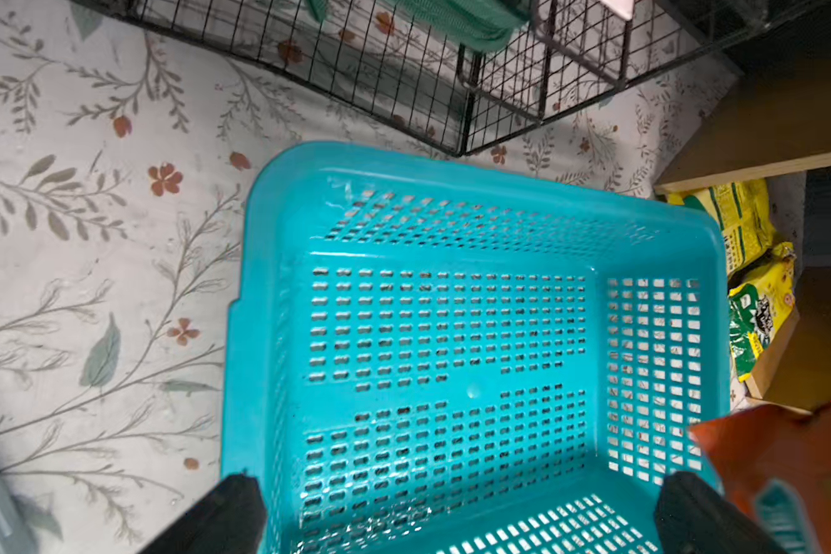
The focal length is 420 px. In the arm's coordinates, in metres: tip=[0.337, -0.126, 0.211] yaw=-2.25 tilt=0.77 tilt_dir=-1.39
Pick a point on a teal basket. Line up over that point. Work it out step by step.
Teal basket: at (477, 366)
Spot straight below the gripper: (286, 365)
Error right in the image ≈ 0.145 m
Error up in the image ≈ -0.014 m
Image right, in the arm's axes = (cos(yaw), sin(yaw)) = (cos(-2.25), sin(-2.25)) = (-0.628, -0.778)
Image up, in the arm's axes = (-sin(yaw), cos(yaw)) = (0.778, -0.628)
Move = error right × image right + error up × image up = 0.145 × (-0.628, -0.778) + (-0.014) × (0.778, -0.628) = (-0.102, -0.104) m
Target = tip + move = (0.337, -0.126) + (-0.102, -0.104) = (0.235, -0.230) m
Length of the move = √((-0.102)² + (-0.104)²) = 0.146 m
Already lined up (within 0.02 m)? 0.146 ≥ 0.02, so no
